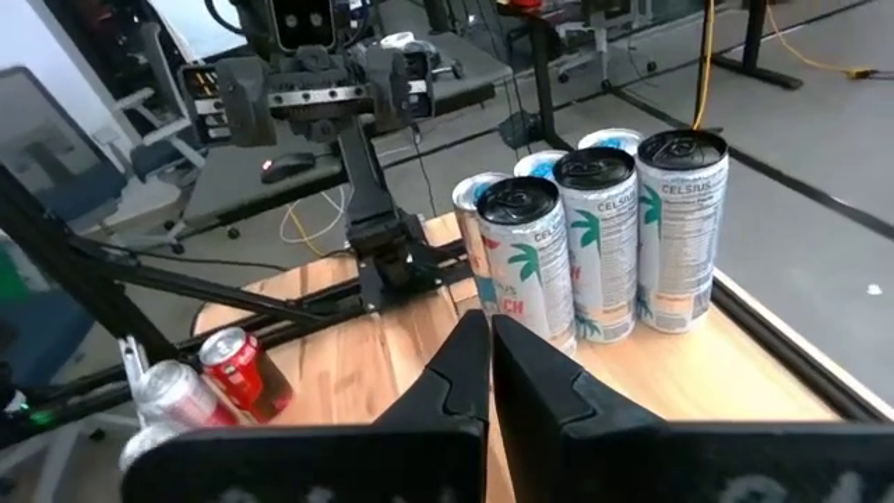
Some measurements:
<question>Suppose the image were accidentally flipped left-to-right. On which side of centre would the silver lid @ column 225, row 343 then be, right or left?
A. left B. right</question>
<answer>B</answer>
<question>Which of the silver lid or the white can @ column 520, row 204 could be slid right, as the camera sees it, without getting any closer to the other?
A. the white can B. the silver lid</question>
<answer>A</answer>
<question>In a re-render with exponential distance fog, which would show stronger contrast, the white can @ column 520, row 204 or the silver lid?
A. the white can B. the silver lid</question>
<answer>A</answer>
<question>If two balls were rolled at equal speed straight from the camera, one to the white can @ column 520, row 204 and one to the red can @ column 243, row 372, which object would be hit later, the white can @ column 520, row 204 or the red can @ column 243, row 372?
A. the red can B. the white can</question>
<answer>A</answer>
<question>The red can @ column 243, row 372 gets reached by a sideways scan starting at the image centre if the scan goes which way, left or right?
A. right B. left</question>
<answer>B</answer>
